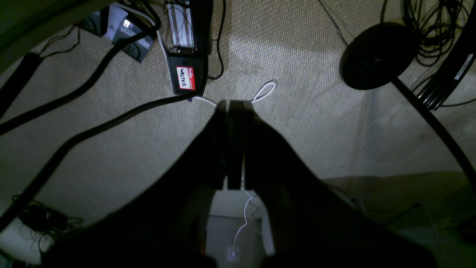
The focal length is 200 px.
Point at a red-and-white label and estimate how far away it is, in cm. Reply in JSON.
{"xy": [186, 78], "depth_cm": 51.9}
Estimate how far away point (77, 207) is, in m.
1.092
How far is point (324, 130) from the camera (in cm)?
69.5
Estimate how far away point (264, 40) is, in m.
0.489
